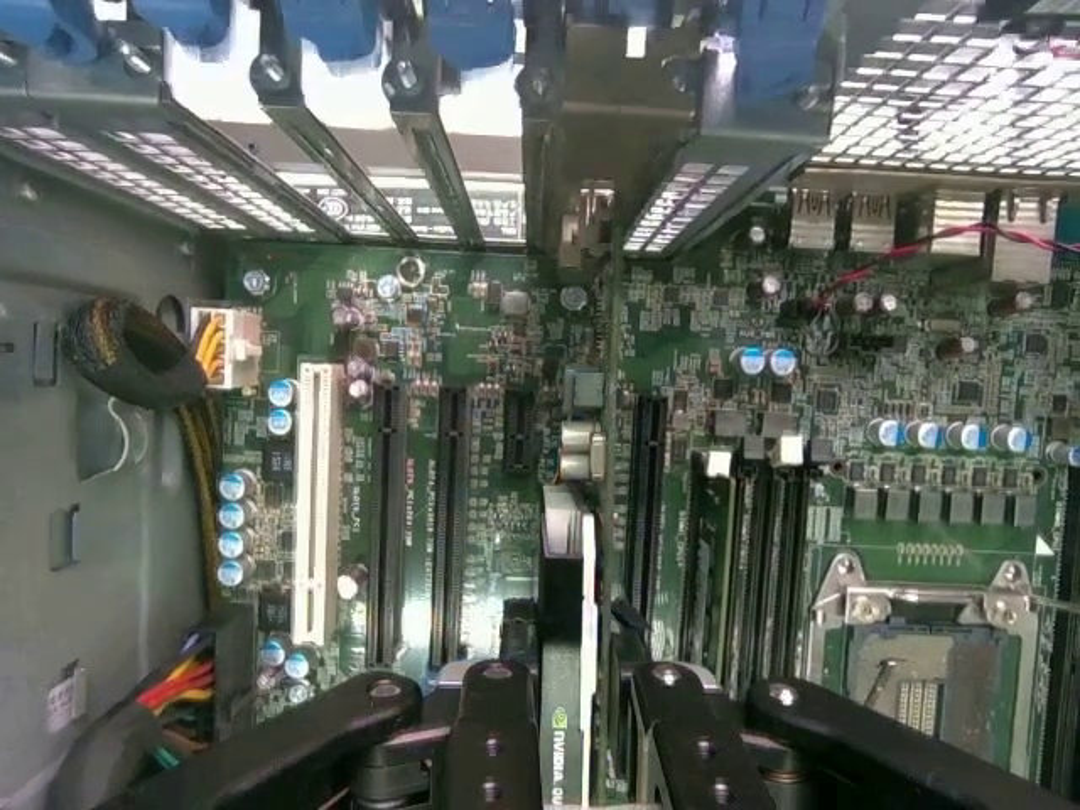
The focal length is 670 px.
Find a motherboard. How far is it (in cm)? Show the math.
Pixel: (822, 488)
Opposite edges: (220, 520), (1062, 525)
Apparent size = sqrt((1062 - 220)^2 + (525 - 520)^2) = 842 px
Physical size ≈ 27.1 cm
Depth = focal length * physical size / apparent size = 670 * 27.1 / 842 = 21.6 cm
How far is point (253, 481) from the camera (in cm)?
21.0
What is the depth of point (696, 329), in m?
0.211
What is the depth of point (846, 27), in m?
0.095
